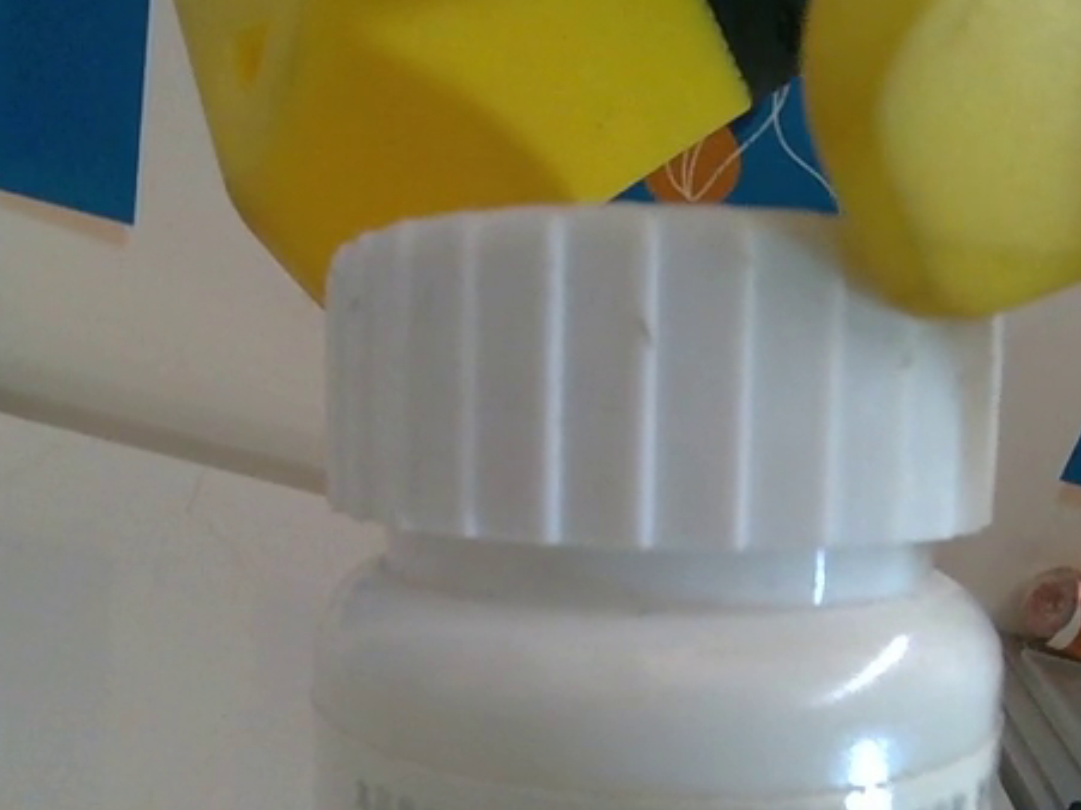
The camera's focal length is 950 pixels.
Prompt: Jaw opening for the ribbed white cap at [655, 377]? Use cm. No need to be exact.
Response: 2 cm

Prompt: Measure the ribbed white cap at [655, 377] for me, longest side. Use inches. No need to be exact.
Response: 2 in

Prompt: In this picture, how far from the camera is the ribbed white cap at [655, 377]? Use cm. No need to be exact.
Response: 5 cm

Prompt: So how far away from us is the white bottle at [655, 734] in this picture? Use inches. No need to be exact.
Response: 2 in

